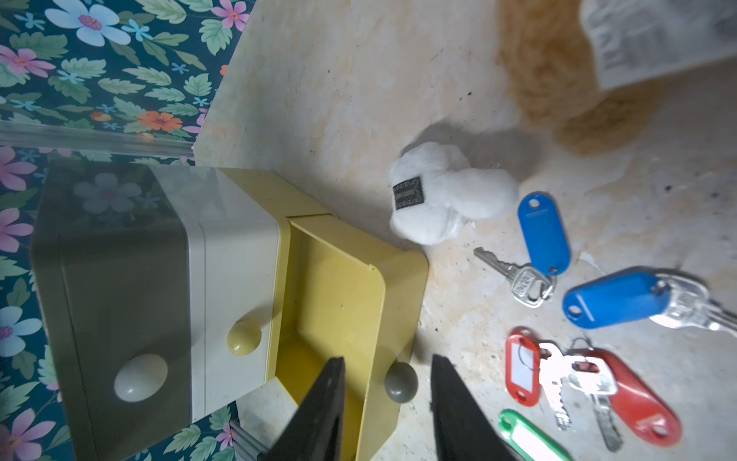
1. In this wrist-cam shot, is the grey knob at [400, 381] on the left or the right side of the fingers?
right
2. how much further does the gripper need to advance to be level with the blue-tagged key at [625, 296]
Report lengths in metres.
0.047 metres
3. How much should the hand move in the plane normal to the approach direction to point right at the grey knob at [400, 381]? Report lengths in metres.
right by 0.016 metres, down by 0.115 metres
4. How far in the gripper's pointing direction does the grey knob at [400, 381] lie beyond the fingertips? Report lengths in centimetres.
7.4 centimetres
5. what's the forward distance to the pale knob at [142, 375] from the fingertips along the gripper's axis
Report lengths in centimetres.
5.8 centimetres
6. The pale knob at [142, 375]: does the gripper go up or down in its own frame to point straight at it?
down
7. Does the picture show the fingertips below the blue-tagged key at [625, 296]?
yes
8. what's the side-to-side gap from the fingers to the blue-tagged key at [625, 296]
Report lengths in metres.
right by 0.132 metres
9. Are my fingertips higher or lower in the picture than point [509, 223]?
lower
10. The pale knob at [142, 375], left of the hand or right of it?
left
